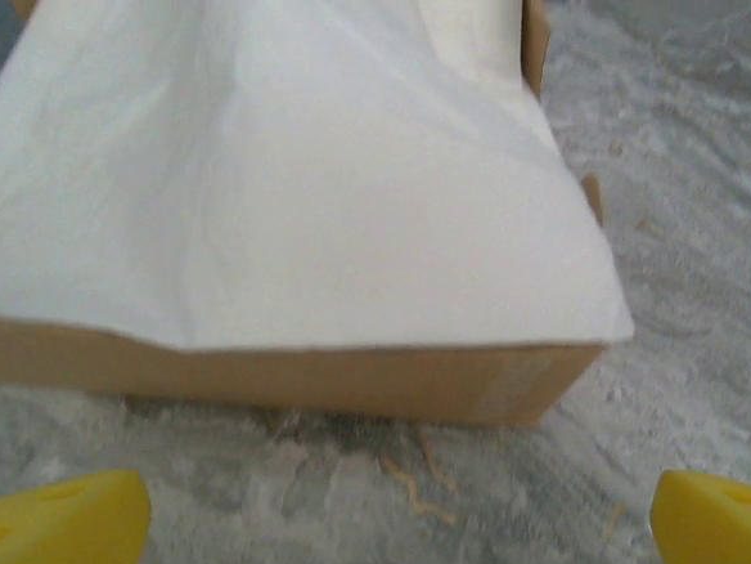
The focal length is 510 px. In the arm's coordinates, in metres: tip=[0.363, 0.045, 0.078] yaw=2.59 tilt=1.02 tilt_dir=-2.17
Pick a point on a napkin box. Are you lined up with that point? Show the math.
Napkin box: pixel (296, 374)
Spot straight below the gripper: (381, 546)
Error right in the picture ≈ -0.025 m
Error up in the picture ≈ 0.036 m
Picture right, in the arm's axes = (cos(yaw), sin(yaw)) = (cos(2.59), sin(2.59)) = (-0.852, 0.524)
Picture up, in the arm's axes = (-sin(yaw), cos(yaw)) = (-0.524, -0.852)
Move = error right · picture right + error up · picture up = -0.025 · (-0.852, 0.524) + 0.036 · (-0.524, -0.852) = (0.002, -0.044) m
Goal = tip + move = (0.363, 0.045) + (0.002, -0.044) = (0.365, 0.001) m
Length of the move = √(0.002² + (-0.044)²) = 0.044 m
Lined up (within 0.02 m)? 0.044 ≥ 0.02, so no
